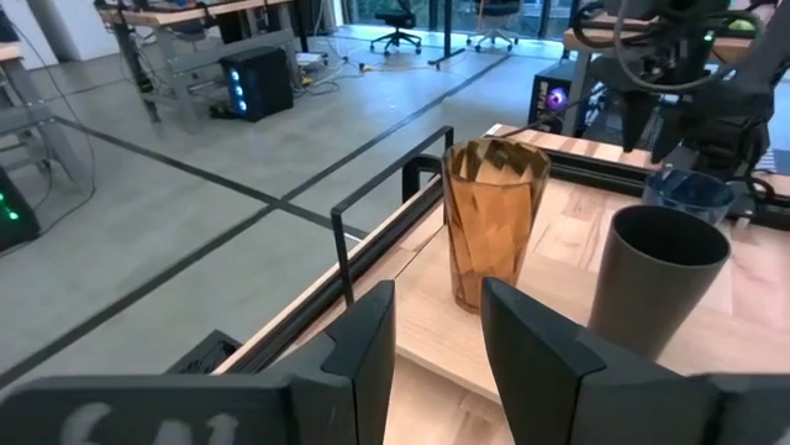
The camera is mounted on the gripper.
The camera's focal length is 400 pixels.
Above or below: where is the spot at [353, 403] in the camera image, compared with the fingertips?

Below.

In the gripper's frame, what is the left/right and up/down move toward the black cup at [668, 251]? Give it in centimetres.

20.4 centimetres to the right; 7.1 centimetres down.

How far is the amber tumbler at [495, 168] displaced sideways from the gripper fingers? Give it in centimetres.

8.0 centimetres to the right.

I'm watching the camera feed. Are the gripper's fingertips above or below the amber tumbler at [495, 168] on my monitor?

Below.

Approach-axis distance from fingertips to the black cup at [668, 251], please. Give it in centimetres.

Approximately 19.4 centimetres.

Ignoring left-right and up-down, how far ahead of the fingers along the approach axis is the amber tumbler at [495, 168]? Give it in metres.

Approximately 0.279 metres.

